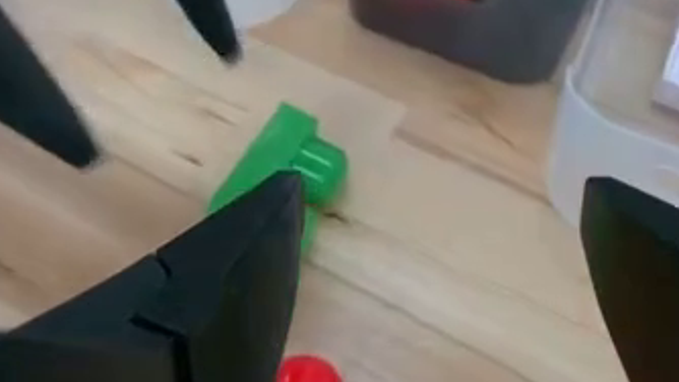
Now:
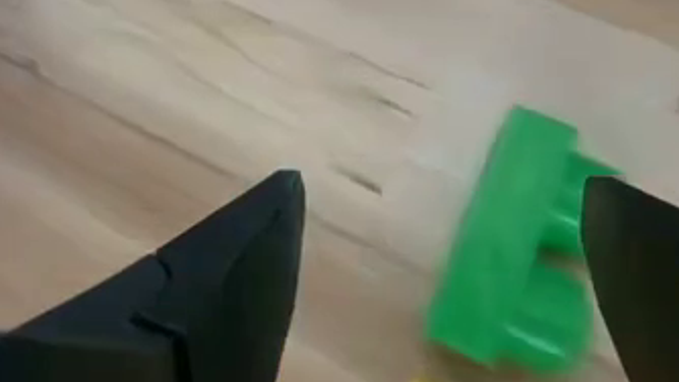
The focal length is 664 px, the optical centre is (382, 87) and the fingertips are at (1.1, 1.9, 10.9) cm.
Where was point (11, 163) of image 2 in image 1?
out of view
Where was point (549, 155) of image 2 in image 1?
[295, 133]
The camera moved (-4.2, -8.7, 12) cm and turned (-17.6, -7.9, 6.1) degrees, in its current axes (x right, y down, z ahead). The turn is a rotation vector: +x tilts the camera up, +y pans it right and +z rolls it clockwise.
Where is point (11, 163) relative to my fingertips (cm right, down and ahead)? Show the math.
Same point in image 1: out of view, so can't triangulate
Depth ≈ 22.9 cm
Right of the camera = (x - centre x) * depth / focal length = (11 - 382) * 22.9 / 664 = -12.8 cm
Down from the camera = (y - centre y) * depth / focal length = (163 - 87) * 22.9 / 664 = 2.6 cm
Offset = (right, down, depth) - fingertips = (-12.8, 2.6, 22.9) - (1.1, 1.9, 10.9) = (-13.9, 0.7, 12.0) cm
Between the fingers? no
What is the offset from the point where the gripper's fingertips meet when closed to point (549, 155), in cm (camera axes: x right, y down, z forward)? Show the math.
Same point in image 1: (295, 133)
Lens distortion: small
With the camera's turn undone = (295, 133) rotated by (17.6, 7.9, -6.1) degrees = (381, -69)
Disparity in y = -69 - 155 = -224 px
Pixels from centre = -69 - 87 = -156 px
Depth = (focal length * move down - pixels from centre * move ahead) / disparity = (664 * (-8.7) - (-156) * 12) / (-224) = (-5776.8 - (-1872)) / (-224) = -3904.8 / (-224) = 17.4 cm
Right of the camera = (x - centre x) * depth / focal length = (549 - 382) * 17.4 / 664 = 4.4 cm
Down from the camera = (y - centre y) * depth / focal length = (155 - 87) * 17.4 / 664 = 1.8 cm
Offset = (right, down, depth) - fingertips = (4.4, 1.8, 17.4) - (1.1, 1.9, 10.9) = (3.3, -0.1, 6.5) cm
Between the fingers? no
